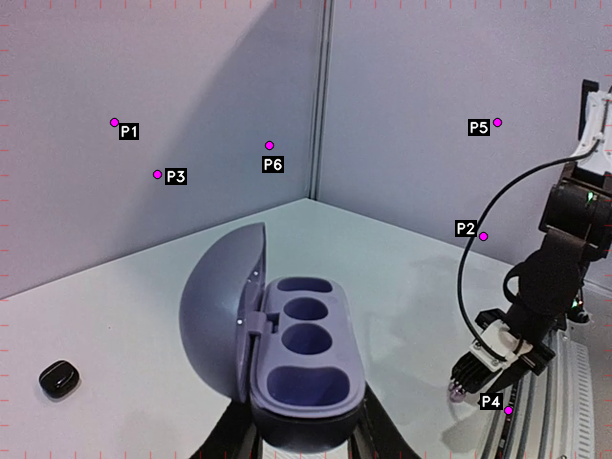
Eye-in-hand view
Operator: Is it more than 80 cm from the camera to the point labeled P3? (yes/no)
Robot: no
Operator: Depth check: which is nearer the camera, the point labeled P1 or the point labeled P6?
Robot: the point labeled P1
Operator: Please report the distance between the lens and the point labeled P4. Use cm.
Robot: roughly 31.7 cm
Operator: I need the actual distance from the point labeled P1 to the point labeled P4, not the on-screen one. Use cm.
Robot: roughly 79.0 cm
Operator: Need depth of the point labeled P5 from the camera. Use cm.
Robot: roughly 70.4 cm
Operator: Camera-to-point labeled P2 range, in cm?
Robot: roughly 80.4 cm
